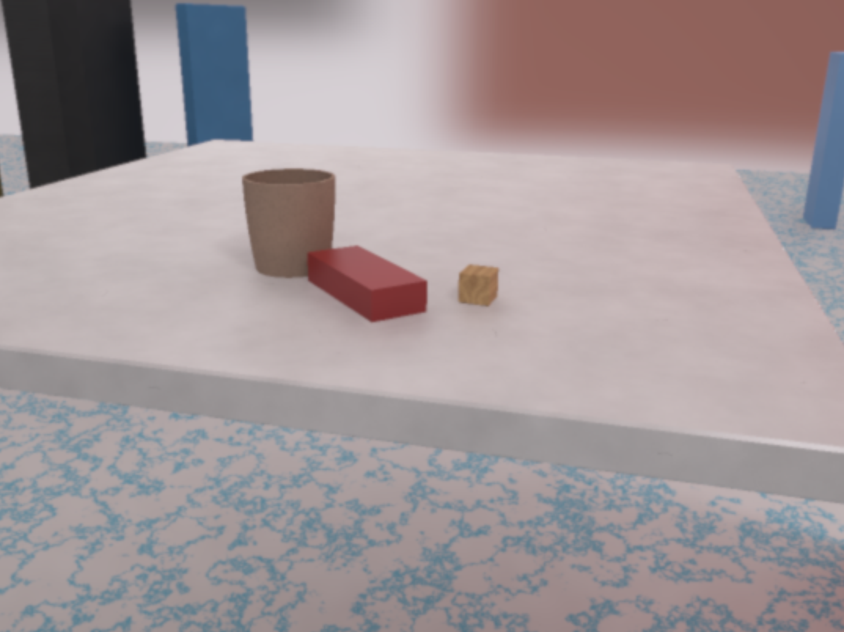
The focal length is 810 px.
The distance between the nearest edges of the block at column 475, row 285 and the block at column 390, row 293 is 0.029 m.
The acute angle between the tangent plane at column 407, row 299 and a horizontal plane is 90°.
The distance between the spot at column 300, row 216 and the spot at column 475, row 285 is 0.145 m.
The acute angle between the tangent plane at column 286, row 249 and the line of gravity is 7°.
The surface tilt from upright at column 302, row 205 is 2°.
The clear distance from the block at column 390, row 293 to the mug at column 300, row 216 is 0.008 m.
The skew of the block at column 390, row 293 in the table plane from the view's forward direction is 31°.
